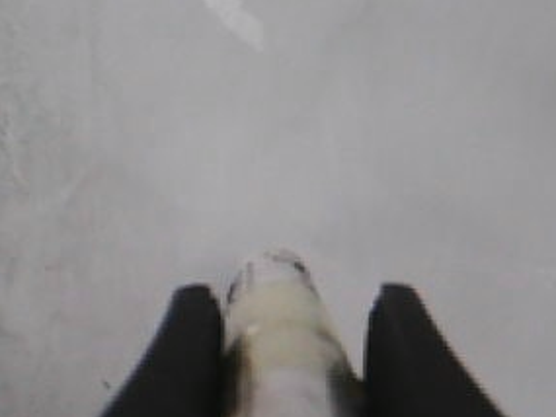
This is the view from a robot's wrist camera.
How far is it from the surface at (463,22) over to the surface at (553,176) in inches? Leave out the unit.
1.5
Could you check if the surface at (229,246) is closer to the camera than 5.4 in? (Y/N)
N
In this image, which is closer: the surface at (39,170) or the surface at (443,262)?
surface at (443,262)
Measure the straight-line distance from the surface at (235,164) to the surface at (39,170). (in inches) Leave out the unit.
2.3
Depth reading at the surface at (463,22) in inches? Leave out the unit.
8.1
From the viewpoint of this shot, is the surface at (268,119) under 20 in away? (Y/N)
Y
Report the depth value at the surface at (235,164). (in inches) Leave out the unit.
9.0
